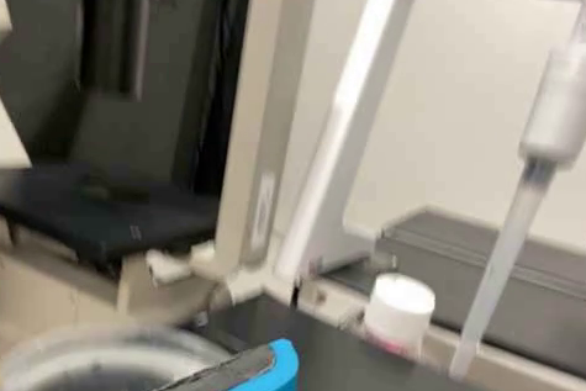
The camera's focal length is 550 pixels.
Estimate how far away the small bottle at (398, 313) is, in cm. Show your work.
Physical size ≈ 4.0 cm
Endpoints: (367, 304), (428, 323)
Size in pixels = √((428 − 367)² + (323 − 304)²) = 64 px
Distance = focal length × physical size ÷ size in pixels = 550 × 4.0 ÷ 64 = 34.4 cm
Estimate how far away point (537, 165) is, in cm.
33.3
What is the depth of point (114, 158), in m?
1.135
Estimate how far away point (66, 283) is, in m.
0.446
